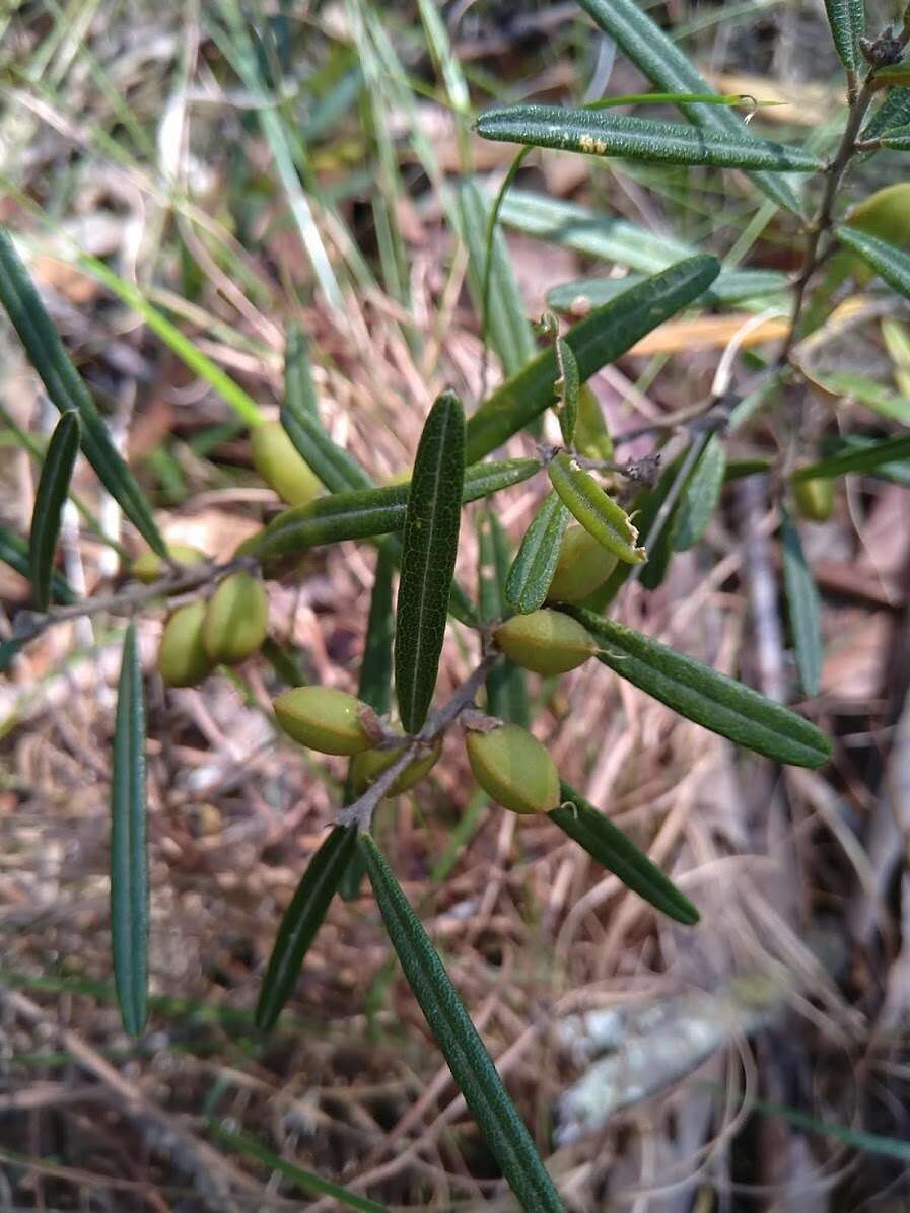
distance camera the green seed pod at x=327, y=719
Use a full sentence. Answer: The green seed pod at x=327, y=719 lies at roughly 0.126 meters from the camera.
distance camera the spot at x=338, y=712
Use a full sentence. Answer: The spot at x=338, y=712 lies at roughly 0.126 meters from the camera.
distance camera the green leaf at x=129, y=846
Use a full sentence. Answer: The green leaf at x=129, y=846 lies at roughly 0.148 meters from the camera.
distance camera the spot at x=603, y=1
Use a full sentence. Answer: The spot at x=603, y=1 lies at roughly 0.139 meters from the camera.
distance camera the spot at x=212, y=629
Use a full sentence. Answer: The spot at x=212, y=629 lies at roughly 0.142 meters from the camera.
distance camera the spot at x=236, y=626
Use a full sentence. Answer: The spot at x=236, y=626 lies at roughly 0.143 meters from the camera.
